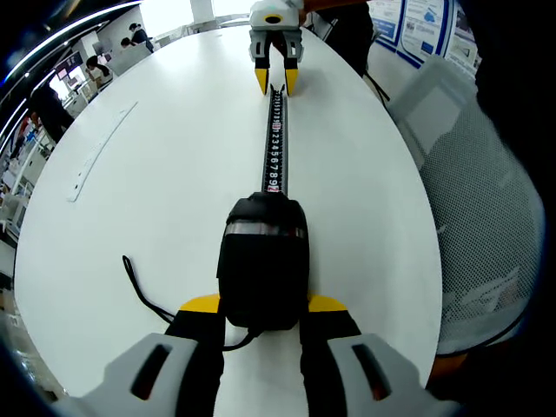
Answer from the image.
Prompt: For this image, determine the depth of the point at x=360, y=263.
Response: 6.0 inches

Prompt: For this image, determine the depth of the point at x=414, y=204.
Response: 7.1 inches

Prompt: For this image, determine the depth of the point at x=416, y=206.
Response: 7.0 inches

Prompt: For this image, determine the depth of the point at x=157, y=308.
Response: 5.1 inches

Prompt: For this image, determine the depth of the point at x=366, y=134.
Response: 9.1 inches

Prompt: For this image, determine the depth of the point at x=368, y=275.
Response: 5.8 inches

